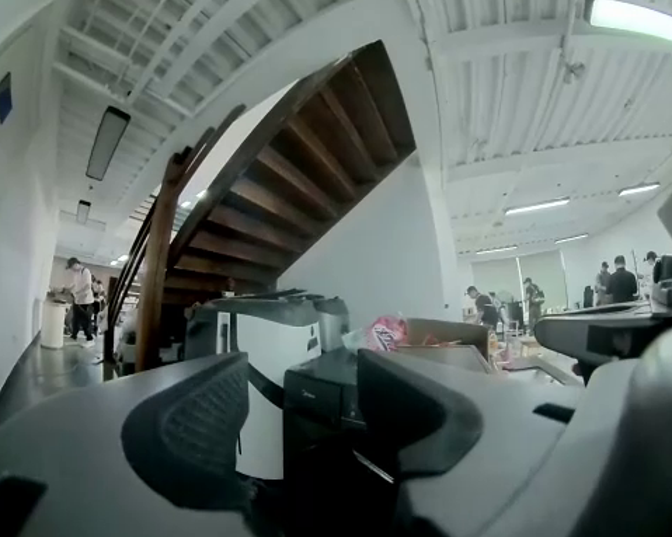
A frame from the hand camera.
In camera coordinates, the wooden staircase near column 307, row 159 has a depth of 1.47m.
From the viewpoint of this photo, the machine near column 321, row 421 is 0.57m away.
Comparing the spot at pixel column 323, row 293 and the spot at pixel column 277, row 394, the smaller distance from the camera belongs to the spot at pixel column 277, row 394.
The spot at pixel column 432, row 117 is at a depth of 1.38m.
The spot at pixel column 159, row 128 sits 1.37m from the camera.
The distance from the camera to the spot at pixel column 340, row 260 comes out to 2.24m.
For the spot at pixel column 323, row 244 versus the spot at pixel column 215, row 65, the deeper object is the spot at pixel column 323, row 244.
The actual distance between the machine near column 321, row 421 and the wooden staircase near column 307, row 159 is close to 1.57m.
